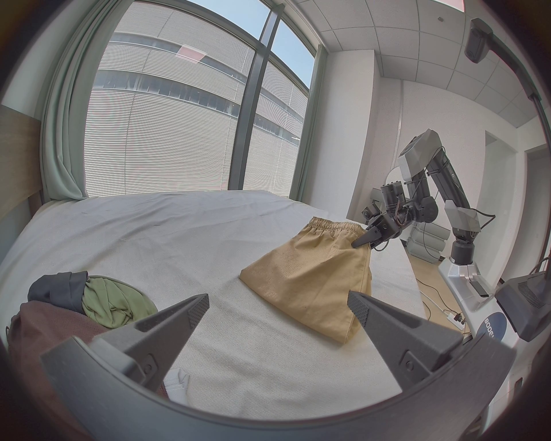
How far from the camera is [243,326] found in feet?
0.698

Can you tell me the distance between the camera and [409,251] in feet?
5.812

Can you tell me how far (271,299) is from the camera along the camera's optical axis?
0.266m

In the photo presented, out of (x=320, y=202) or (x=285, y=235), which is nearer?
(x=285, y=235)

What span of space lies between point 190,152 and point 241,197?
58.8 cm

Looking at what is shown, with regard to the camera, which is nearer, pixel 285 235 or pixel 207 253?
pixel 207 253

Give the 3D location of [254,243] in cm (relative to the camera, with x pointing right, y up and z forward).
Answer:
(-7.0, -7.5, 48.7)

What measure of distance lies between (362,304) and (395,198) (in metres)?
0.346

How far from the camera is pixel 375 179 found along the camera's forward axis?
2.183 meters

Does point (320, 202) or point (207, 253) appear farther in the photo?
point (320, 202)

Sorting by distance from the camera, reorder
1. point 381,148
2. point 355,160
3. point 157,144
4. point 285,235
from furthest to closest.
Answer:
point 381,148
point 355,160
point 157,144
point 285,235

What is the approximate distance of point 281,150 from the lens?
6.064ft

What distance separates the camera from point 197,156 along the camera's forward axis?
114.1 cm

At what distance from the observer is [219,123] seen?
118.3 cm

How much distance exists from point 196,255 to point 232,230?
202 millimetres

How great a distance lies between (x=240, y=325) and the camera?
214 mm

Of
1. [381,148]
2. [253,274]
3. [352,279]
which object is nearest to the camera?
[352,279]

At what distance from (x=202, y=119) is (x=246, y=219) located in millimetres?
1047

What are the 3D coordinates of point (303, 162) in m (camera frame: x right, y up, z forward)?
(0.394, 0.823, 2.005)

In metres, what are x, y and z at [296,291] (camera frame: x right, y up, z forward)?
(0.039, -0.131, 0.260)

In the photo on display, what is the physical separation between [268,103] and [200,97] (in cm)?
79.3

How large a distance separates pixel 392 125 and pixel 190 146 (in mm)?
2965

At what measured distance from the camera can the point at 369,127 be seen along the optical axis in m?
1.630
